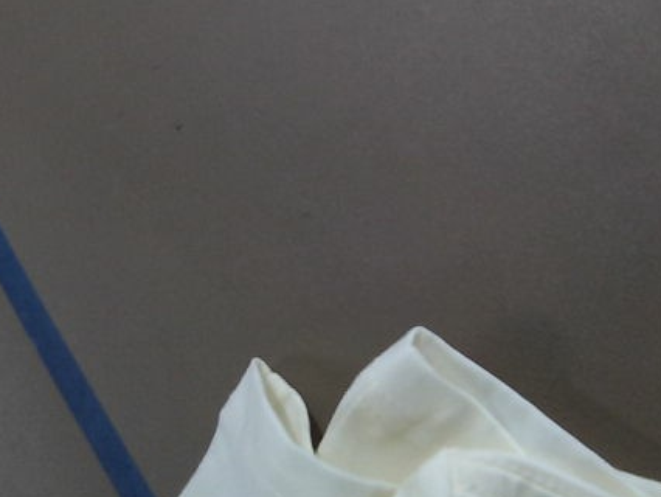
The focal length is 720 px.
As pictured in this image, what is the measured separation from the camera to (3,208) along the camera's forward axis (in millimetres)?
242

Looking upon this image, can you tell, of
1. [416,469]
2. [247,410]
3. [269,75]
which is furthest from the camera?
[269,75]

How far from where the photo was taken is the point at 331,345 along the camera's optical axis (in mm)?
197

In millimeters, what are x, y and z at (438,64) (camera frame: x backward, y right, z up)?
(-194, 29, 50)

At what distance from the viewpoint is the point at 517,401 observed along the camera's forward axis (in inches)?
6.59

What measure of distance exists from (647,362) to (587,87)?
7.0 centimetres

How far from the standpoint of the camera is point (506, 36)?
0.618 feet

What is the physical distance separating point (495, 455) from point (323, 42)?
123mm

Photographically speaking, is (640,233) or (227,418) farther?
(227,418)

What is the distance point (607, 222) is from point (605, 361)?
0.112 feet

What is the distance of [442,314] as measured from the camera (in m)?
0.19

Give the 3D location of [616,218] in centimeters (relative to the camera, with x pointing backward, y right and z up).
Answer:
(-17.4, 7.1, 0.8)

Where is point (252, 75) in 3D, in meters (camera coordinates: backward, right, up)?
(-0.215, -0.023, 0.051)

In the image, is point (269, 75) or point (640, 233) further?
point (269, 75)

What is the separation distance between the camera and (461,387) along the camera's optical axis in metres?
0.17

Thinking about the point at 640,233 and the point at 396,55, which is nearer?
the point at 640,233

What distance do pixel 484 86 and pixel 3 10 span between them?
6.59 inches

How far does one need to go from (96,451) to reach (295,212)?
95 millimetres

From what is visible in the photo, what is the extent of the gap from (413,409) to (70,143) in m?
0.14

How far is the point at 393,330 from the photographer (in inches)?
7.51

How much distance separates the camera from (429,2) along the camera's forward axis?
0.20 meters

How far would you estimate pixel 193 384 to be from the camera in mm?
211

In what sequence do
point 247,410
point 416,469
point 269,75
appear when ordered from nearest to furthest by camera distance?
point 416,469, point 247,410, point 269,75
